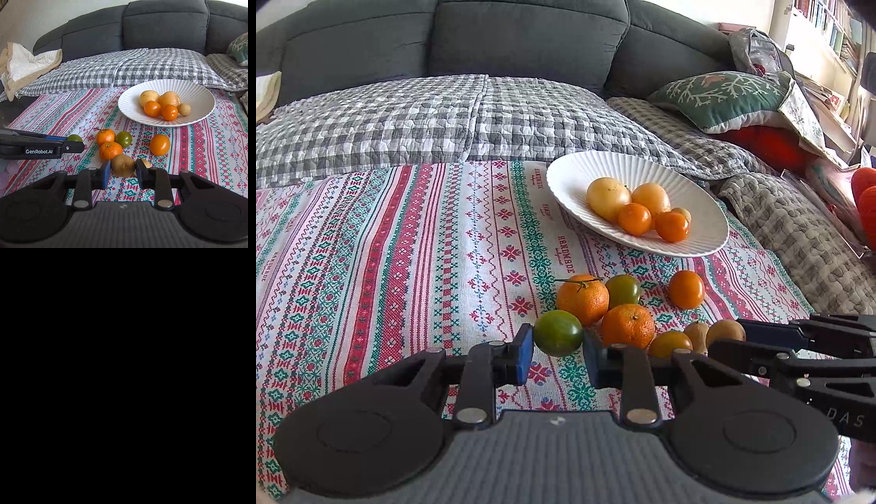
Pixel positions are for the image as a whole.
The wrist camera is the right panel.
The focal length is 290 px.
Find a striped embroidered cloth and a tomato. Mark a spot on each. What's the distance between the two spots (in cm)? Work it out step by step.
Striped embroidered cloth: pixel (411, 252), depth: about 22.7 cm
Tomato: pixel (558, 333), depth: about 14.6 cm
Gap across the image: about 13.5 cm
Depth gap = 22.7 - 14.6 = 8.1 cm
Total distance = sqrt(gap across the image^2 + depth gap^2) = sqrt(13.5^2 + 8.1^2) = 15.7 cm
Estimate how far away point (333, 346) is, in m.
0.15
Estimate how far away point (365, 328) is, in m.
0.17
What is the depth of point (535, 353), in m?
0.19
